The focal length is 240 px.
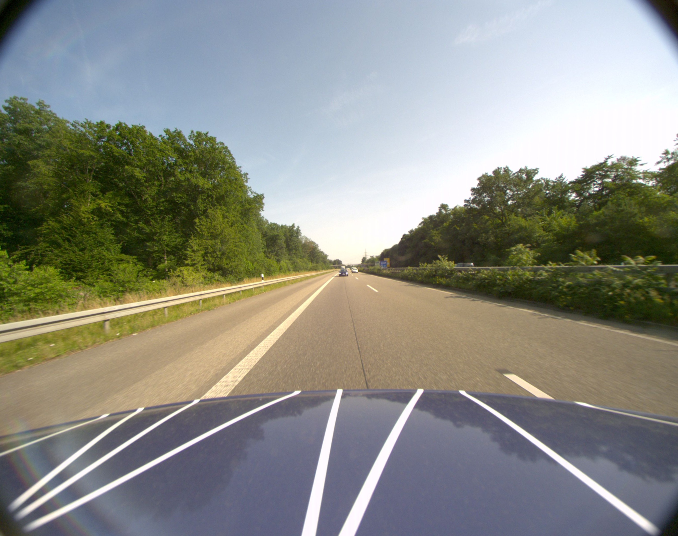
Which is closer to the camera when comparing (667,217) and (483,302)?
(483,302)

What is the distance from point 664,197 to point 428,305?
3624 cm

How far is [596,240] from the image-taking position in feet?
97.8

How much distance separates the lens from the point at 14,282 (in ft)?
49.2

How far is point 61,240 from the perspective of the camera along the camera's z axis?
89.8 ft

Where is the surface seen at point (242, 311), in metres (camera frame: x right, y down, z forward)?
(-4.07, 1.70, 9.95)

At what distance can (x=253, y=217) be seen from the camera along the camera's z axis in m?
44.7

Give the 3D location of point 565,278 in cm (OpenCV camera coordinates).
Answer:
(787, 26, 831)

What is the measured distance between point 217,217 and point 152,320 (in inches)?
1144

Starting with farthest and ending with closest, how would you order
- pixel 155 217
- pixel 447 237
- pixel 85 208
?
pixel 447 237 → pixel 155 217 → pixel 85 208

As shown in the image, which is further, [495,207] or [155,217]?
[495,207]

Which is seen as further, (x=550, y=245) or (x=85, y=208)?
(x=550, y=245)

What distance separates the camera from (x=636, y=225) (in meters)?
26.0

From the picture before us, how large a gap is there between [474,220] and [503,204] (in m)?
15.0

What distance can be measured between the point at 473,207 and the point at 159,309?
2488 inches

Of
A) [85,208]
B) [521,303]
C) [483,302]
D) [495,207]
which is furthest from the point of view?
[495,207]

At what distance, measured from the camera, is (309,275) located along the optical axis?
137 feet

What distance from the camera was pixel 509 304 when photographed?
967cm

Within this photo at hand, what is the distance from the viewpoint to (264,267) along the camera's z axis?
51101mm

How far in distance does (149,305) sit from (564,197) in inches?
2728

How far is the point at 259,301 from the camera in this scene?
508 inches

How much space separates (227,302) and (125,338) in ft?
18.6

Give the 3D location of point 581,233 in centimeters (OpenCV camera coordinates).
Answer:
(3127, -482, 3085)
